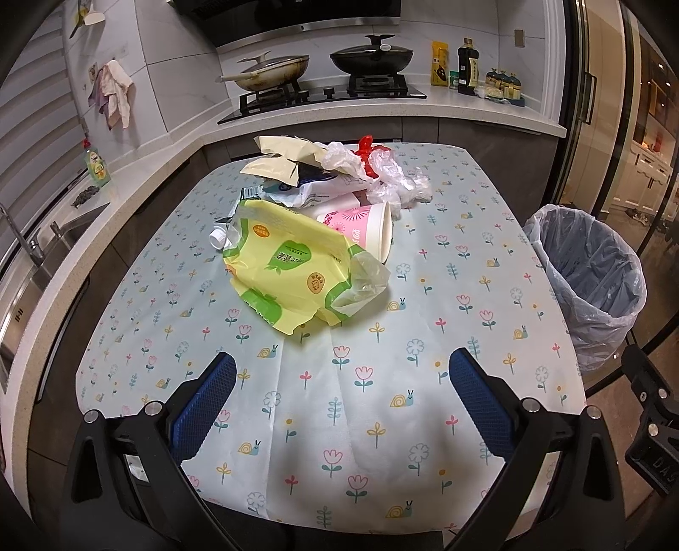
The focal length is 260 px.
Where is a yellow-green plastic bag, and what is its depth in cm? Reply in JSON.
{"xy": [289, 280], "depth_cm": 23.4}
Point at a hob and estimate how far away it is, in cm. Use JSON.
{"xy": [327, 98], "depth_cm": 76.4}
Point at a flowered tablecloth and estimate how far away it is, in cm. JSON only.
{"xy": [382, 382], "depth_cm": 21.2}
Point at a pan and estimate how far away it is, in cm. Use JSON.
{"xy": [267, 76], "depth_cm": 72.3}
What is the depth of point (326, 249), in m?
0.241
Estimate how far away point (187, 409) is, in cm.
6.7
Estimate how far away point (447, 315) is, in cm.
24.6
